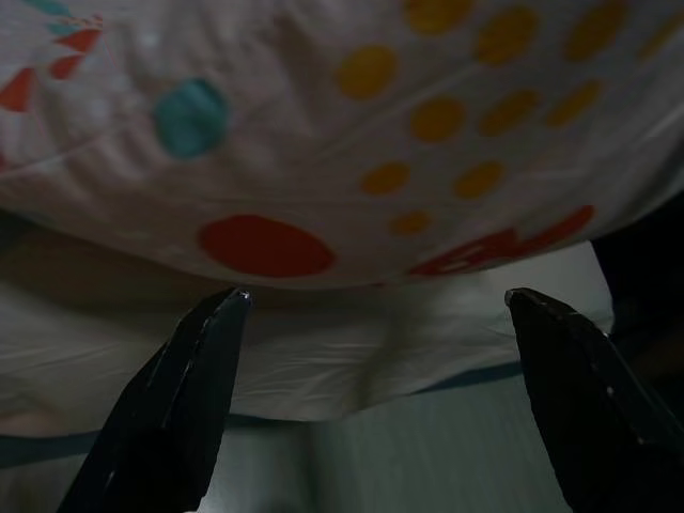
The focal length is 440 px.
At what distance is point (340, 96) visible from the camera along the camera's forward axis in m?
0.13

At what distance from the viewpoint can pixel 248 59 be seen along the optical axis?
0.12m

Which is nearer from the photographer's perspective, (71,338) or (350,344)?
(71,338)

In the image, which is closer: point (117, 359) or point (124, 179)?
point (124, 179)

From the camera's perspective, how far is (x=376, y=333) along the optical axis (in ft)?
1.35

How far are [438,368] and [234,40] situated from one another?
0.49 m

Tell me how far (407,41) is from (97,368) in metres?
0.29

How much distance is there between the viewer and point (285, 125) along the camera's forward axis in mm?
134

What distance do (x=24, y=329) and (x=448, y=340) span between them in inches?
14.85

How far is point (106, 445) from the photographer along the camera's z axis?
66 millimetres

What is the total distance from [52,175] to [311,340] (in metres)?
0.26

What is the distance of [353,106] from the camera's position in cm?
13.1

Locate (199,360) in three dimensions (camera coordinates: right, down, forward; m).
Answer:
(-0.026, 0.019, 0.078)

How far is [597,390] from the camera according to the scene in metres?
0.07

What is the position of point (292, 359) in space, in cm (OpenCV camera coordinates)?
(-4.8, 9.3, 38.1)

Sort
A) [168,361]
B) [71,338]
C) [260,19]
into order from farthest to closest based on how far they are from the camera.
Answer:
[71,338], [260,19], [168,361]

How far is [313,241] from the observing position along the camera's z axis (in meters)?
0.19

